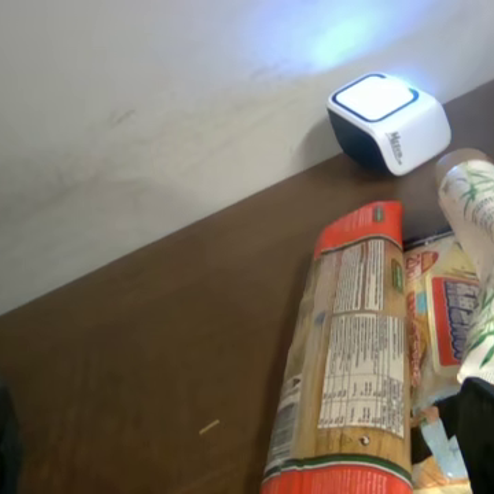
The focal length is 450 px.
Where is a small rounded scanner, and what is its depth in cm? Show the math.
Location: (389, 118)
Edges: (341, 146), (434, 100)
Apparent size = √((434 − 341)² + (146 − 100)²) = 104 px
True size ≈ 11.5 cm
Depth = focal length × true size ÷ apparent size = 450 × 11.5 ÷ 104 = 49.8 cm
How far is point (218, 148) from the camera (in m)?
0.578
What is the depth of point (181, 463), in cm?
30.0
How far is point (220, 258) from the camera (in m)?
0.509
